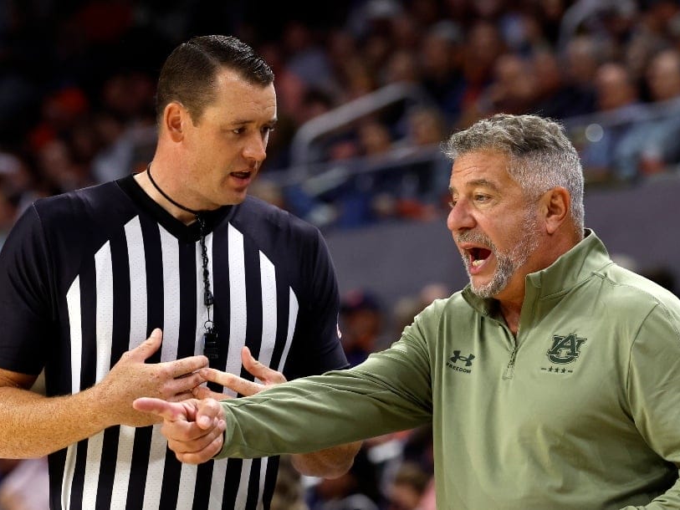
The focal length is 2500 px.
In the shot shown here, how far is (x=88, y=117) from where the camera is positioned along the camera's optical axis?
2505 cm

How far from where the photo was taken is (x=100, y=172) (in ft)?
75.4

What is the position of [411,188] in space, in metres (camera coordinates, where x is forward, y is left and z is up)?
(17.09, -0.49, 0.45)

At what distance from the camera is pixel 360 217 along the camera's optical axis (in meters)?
17.7

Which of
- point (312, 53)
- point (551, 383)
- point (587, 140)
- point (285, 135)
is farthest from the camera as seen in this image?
point (312, 53)

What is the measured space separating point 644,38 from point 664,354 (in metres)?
11.5

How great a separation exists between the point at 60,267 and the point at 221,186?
48cm

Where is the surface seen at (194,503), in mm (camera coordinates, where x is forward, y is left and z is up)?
(6672, 388, -664)

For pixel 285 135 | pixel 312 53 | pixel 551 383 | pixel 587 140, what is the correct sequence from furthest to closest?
pixel 312 53, pixel 285 135, pixel 587 140, pixel 551 383

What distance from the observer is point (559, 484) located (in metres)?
5.65

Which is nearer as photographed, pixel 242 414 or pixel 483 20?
pixel 242 414

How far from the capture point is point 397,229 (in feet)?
58.0

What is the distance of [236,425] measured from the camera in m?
5.98

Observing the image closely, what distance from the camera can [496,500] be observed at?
19.1 feet

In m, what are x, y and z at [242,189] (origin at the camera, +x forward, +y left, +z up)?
(6.68, 0.26, 0.18)

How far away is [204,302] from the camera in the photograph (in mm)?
6778

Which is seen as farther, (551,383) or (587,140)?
(587,140)

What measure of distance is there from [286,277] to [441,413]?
0.87 m

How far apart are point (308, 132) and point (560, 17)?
2.18 meters

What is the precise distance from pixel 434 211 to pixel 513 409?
11.2m

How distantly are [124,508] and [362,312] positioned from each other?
9869 millimetres

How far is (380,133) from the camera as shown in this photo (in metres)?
18.8

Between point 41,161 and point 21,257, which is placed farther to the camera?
point 41,161
